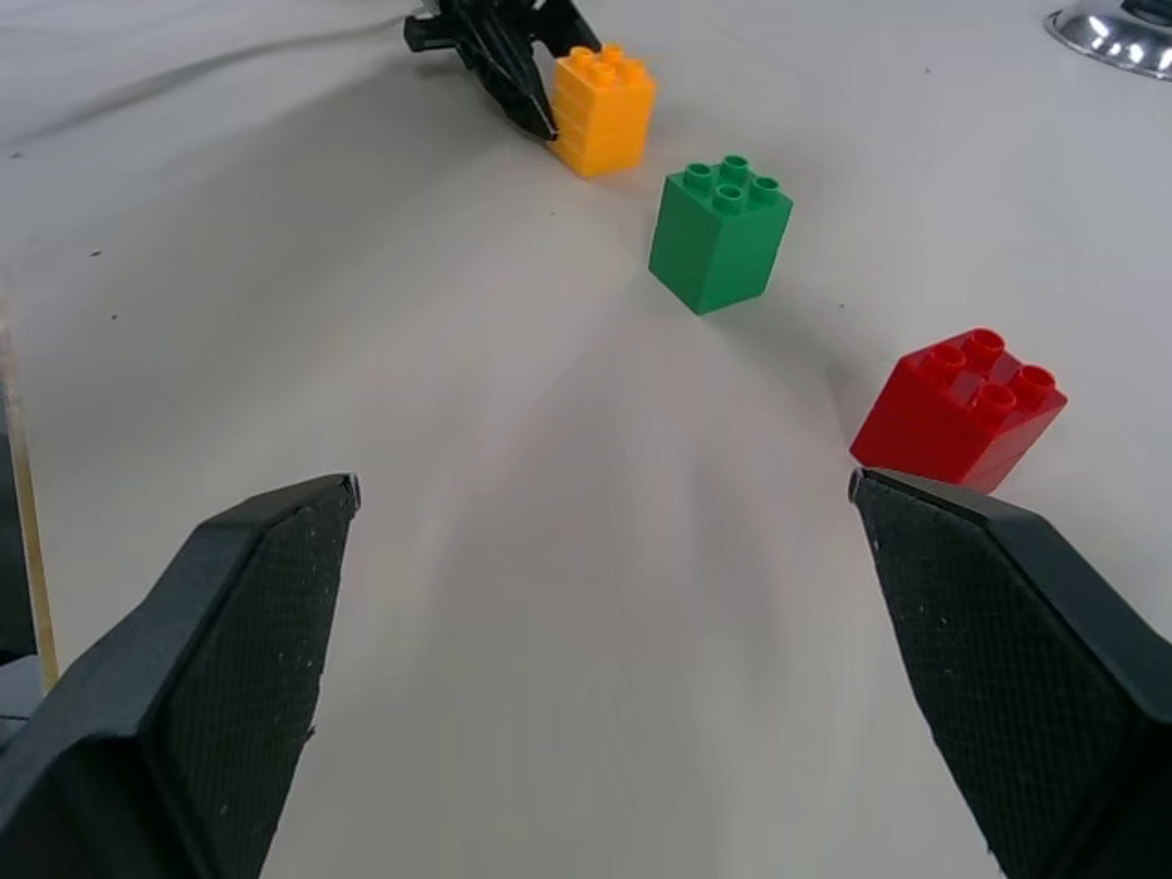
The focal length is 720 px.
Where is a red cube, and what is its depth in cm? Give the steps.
Position in the image: (956, 412)
Endpoints: (890, 371), (1017, 462)
Size in pixels = sqrt((1017 - 890)**2 + (462 - 371)**2) = 156 px
Real size ~ 4.2 cm
Depth = focal length * real size / size in pixels = 720 * 4.2 / 156 = 19.4 cm
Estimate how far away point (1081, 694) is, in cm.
6.0
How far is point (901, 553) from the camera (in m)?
0.090
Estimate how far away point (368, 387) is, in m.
0.221
